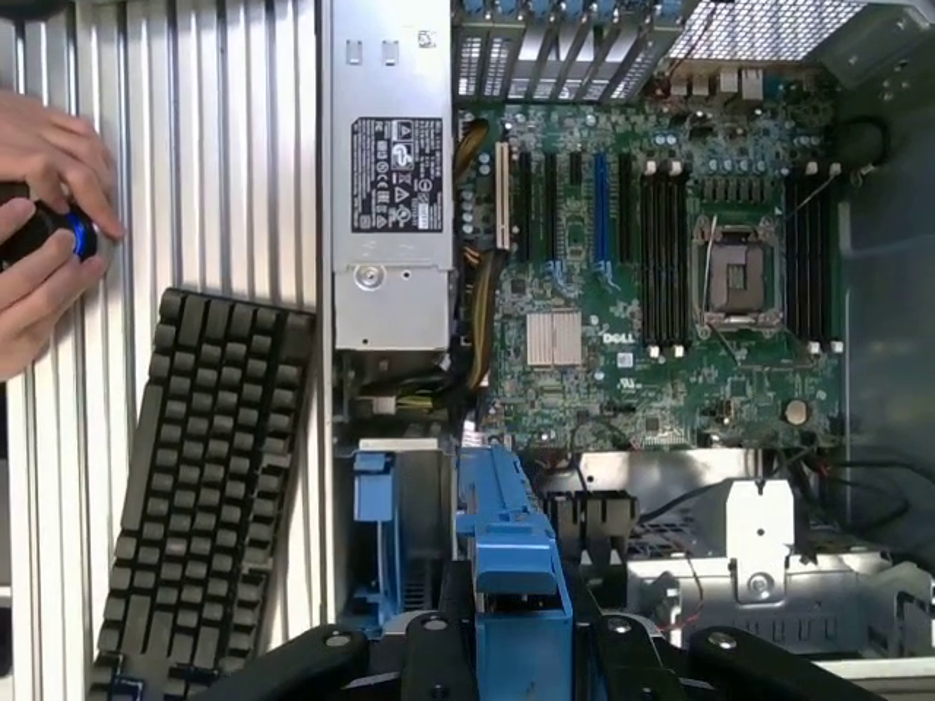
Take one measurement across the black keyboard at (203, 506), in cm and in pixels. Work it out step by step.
Actual span ≈ 12.2 cm
Edge pixels: (127, 493), (282, 521)
Span in the image = √((282 - 127)² + (521 - 493)²) = 158 px
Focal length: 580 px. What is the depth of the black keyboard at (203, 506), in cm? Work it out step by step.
Depth = focal length · actual span / span in the image = 580 · 12.2 / 158 = 44.8 cm
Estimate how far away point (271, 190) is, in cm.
48.1
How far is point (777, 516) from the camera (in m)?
0.397
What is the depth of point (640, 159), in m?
0.476
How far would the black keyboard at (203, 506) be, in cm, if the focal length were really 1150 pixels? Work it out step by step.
Depth = focal length · actual span / span in the image = 1150 · 12.2 / 158 = 88.8 cm
